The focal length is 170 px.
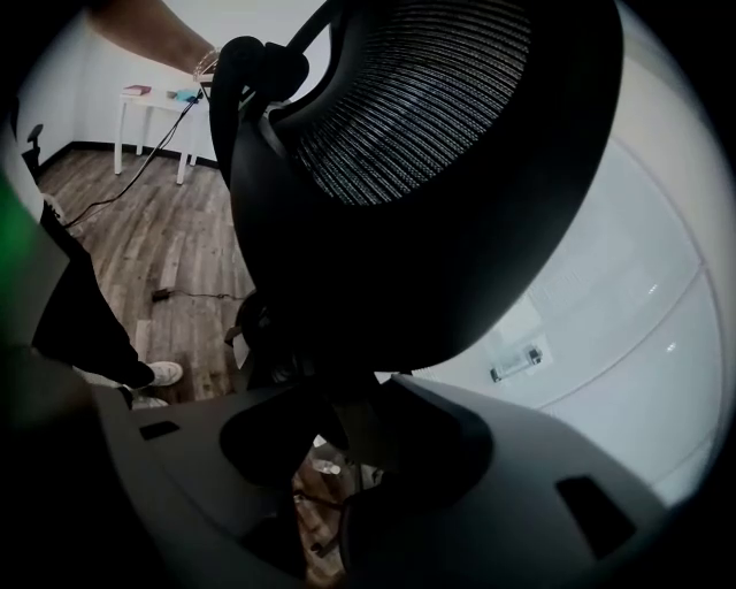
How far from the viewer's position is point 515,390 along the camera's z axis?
0.658 m

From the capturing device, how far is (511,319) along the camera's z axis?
72.2 cm

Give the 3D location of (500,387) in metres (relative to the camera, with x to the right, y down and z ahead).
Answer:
(0.704, 0.488, 0.702)

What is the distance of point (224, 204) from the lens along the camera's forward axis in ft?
4.406

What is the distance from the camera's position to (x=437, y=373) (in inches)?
24.65

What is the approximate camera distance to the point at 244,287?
1.120m

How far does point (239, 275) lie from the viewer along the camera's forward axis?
113.6cm

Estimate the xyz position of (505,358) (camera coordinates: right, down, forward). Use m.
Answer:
(0.720, 0.335, 0.720)

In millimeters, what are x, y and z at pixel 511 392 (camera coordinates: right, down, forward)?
(756, 517, 669)

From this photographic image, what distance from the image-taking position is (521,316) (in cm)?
68.9

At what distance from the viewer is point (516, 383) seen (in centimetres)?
65.9

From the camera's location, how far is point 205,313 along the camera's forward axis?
2.736ft

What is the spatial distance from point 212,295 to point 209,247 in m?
0.431
